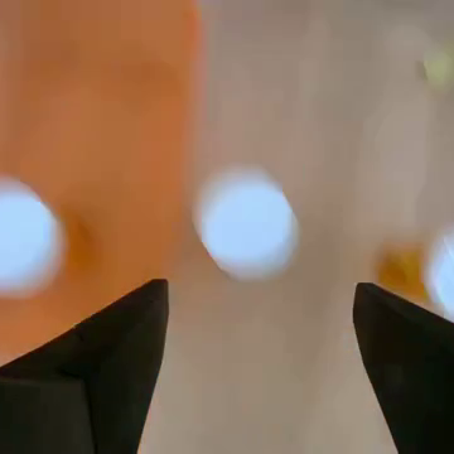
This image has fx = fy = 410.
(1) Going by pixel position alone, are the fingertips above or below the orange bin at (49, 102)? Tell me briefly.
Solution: The fingertips appear below the orange bin at (49, 102) in the photo.
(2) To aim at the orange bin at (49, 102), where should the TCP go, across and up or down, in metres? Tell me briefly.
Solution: Roughly 0.12 m left and 0.04 m up.
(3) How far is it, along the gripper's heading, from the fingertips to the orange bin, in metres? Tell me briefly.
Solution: 0.17 m more.
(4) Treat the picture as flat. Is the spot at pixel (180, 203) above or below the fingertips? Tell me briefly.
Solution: In the picture, the spot at pixel (180, 203) is above the fingertips.
